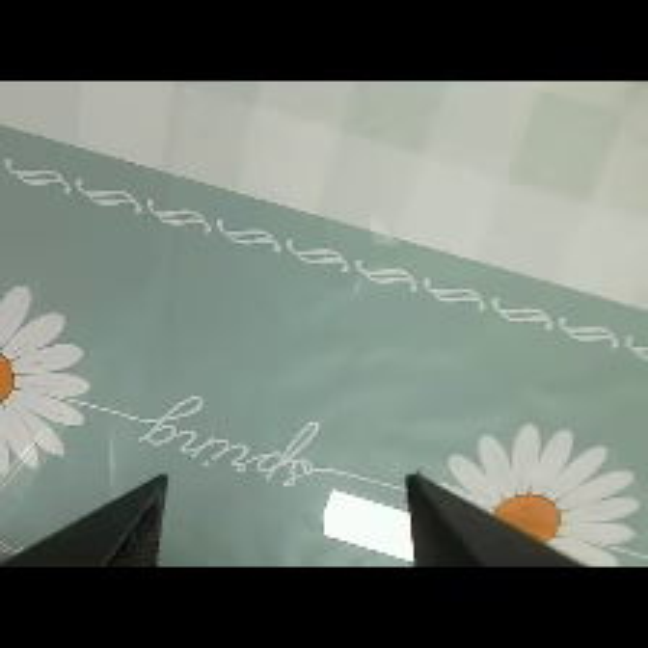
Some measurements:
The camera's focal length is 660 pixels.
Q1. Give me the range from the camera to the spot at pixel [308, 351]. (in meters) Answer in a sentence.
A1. Measured from the camera, the spot at pixel [308, 351] is 0.347 meters away.

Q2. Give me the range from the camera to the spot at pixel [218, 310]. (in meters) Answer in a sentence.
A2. Measured from the camera, the spot at pixel [218, 310] is 0.343 meters away.

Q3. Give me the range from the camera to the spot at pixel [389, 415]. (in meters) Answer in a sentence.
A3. Measured from the camera, the spot at pixel [389, 415] is 0.358 meters away.

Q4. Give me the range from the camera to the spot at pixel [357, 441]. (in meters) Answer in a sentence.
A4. Measured from the camera, the spot at pixel [357, 441] is 0.365 meters away.

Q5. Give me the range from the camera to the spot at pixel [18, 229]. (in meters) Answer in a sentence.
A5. Measured from the camera, the spot at pixel [18, 229] is 0.334 meters away.

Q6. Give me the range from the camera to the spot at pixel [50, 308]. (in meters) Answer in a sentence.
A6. Measured from the camera, the spot at pixel [50, 308] is 0.349 meters away.

